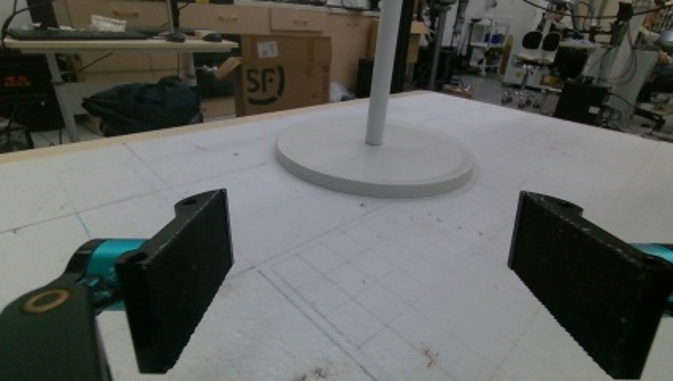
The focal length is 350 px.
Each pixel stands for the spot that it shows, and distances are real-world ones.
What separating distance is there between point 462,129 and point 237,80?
1.618 meters

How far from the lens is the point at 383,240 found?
0.235m

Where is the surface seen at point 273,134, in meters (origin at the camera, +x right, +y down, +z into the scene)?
(-0.076, -0.069, 0.418)

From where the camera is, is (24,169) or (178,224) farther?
(24,169)

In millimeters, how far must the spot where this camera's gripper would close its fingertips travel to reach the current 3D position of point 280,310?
90

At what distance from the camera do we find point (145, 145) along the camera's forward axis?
0.363 m

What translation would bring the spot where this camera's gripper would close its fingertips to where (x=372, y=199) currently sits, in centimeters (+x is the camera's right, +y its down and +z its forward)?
(2.0, 0.0, 17.2)

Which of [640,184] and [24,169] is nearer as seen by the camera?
[24,169]

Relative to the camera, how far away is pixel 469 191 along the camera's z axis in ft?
1.020

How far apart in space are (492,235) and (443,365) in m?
0.124

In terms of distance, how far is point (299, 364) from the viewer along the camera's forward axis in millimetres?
149

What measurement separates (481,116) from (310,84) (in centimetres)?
162.0

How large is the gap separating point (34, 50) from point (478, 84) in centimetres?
352.3

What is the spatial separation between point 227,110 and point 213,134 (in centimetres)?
188.4

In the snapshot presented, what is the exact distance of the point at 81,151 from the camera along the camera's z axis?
339mm

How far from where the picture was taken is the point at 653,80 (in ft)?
9.115

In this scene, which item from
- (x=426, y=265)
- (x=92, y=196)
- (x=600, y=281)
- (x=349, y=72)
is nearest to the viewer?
(x=600, y=281)

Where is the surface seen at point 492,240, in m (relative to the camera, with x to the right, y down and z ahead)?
(0.110, 0.035, 0.243)

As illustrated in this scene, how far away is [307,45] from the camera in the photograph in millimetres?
1937

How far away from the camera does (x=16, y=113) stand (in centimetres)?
188.1

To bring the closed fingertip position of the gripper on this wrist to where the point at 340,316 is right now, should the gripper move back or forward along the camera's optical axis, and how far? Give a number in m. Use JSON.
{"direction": "forward", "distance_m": 0.060}

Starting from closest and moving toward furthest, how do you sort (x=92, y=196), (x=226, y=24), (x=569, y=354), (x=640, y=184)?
(x=569, y=354) < (x=92, y=196) < (x=640, y=184) < (x=226, y=24)

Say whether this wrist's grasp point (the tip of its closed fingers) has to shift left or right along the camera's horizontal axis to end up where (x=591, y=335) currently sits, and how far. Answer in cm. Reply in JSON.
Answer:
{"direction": "right", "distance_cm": 4.0}

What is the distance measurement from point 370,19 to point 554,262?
3.325 m

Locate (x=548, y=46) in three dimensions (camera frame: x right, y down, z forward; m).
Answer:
(1.874, -1.275, 3.027)

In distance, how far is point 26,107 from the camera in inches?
74.07
